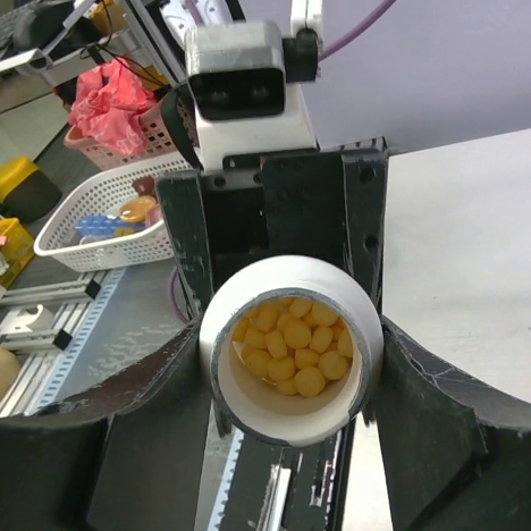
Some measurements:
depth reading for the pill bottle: 4.9 in
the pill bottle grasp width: 2.0 in
